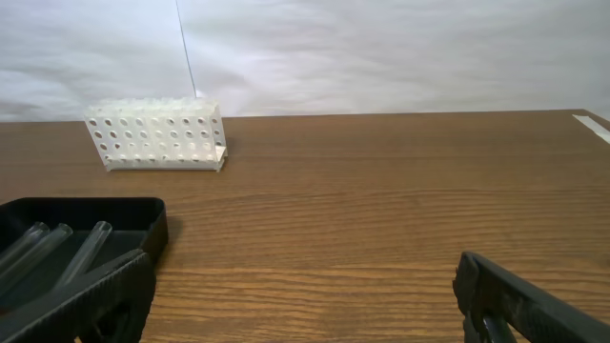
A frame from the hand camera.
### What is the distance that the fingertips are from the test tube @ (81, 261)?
around 13 inches

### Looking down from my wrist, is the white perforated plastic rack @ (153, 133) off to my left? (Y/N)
Y

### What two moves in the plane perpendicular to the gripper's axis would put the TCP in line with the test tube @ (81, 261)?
9 inches left; 6 inches down

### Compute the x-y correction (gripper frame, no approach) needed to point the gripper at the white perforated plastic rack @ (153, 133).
9 inches left; 3 inches down

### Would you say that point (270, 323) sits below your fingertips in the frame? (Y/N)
Y

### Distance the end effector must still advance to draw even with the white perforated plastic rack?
around 13 inches

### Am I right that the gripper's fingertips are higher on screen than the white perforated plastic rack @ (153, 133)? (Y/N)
N

